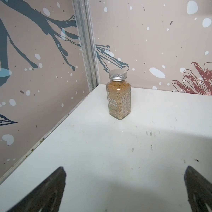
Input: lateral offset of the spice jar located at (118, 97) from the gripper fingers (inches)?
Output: left 0.4 inches
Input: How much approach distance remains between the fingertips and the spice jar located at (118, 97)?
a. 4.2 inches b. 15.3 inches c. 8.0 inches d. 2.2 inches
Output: c
